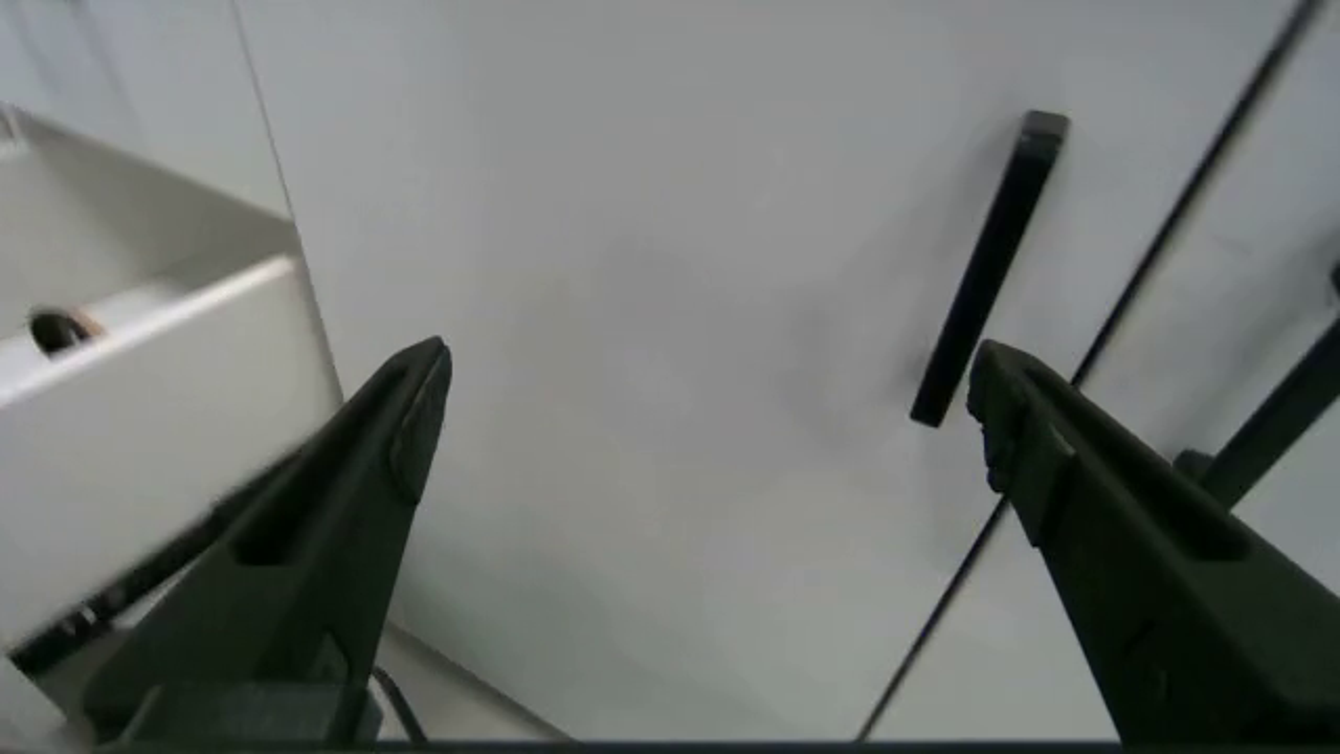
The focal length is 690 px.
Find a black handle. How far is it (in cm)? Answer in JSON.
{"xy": [1043, 126], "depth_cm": 18.4}
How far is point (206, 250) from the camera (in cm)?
68.6
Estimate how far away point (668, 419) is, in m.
0.33
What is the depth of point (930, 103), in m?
0.20
